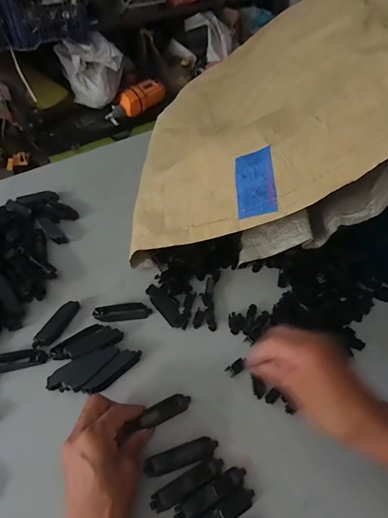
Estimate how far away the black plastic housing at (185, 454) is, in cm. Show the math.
Opposite edges: (143, 470), (217, 442)
Physical size across the view ~ 8.1 cm
Apparent size = sqrt((217 - 143)**2 + (470 - 442)**2) = 79 px
Focal length ~ 320 px
Depth = focal length * physical size / apparent size = 320 * 8.1 / 79 = 32.8 cm
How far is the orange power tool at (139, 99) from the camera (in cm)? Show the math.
Opposite edges: (105, 119), (162, 84)
Physical size across the view ~ 34.3 cm
Apparent size = sqrt((162 - 105)**2 + (119 - 84)**2) = 67 px
Depth = focal length * physical size / apparent size = 320 * 34.3 / 67 = 163.8 cm
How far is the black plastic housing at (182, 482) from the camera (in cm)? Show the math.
Opposite edges: (151, 508), (222, 460)
Physical size across the view ~ 8.4 cm
Apparent size = sqrt((222 - 151)**2 + (508 - 460)**2) = 86 px
Depth = focal length * physical size / apparent size = 320 * 8.4 / 86 = 31.3 cm
